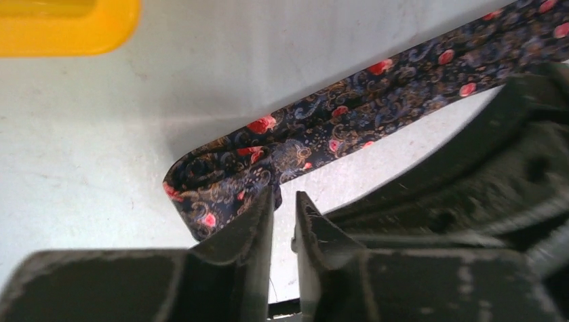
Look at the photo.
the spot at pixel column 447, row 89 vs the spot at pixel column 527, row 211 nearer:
the spot at pixel column 527, row 211
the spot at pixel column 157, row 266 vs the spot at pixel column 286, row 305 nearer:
the spot at pixel column 157, row 266
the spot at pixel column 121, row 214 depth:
19.1 cm
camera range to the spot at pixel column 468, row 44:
20.7 cm
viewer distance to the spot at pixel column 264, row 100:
18.7 cm
